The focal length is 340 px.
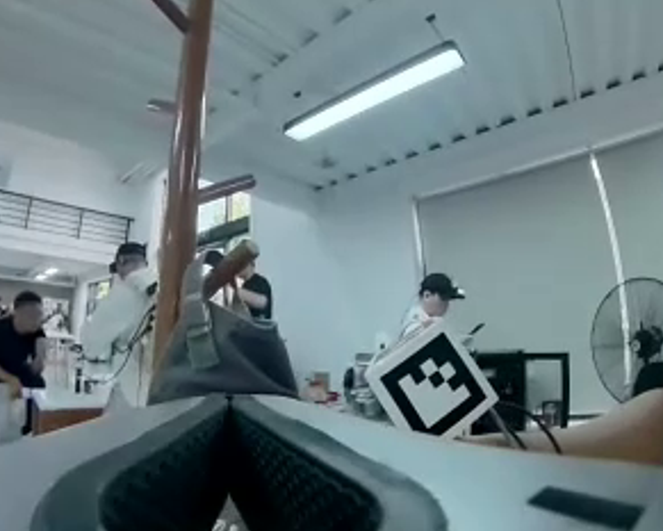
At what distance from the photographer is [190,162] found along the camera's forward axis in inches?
11.83

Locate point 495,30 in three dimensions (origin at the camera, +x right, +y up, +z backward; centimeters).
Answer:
(108.5, 136.6, -184.6)

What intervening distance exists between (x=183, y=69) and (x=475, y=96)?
2802 millimetres

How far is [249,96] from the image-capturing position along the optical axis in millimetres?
2177

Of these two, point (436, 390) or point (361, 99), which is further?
point (361, 99)

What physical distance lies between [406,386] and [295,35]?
6.854 ft

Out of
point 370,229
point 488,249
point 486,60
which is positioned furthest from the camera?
point 370,229

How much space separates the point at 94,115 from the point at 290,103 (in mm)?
1546

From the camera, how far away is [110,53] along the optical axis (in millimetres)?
1563

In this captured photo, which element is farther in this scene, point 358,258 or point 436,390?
point 358,258

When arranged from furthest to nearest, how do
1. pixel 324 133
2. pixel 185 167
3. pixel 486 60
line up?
pixel 324 133 > pixel 486 60 > pixel 185 167

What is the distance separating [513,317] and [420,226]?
4.098 ft

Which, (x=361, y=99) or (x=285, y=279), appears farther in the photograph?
(x=285, y=279)

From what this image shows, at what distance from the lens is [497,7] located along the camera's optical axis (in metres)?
1.667

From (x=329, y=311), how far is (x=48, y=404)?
3.015 m

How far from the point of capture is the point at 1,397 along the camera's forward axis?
148.9cm

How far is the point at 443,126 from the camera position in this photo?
9.791 feet

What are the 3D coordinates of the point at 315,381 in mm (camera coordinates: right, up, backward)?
(-142, -1291, -3821)

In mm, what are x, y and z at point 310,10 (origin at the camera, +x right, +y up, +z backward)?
(-35, 1368, -1589)

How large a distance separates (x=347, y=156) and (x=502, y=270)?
1.831 metres

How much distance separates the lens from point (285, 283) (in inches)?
170.38

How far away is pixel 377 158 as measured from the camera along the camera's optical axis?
3.540m

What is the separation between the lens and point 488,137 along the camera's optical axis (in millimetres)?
3135
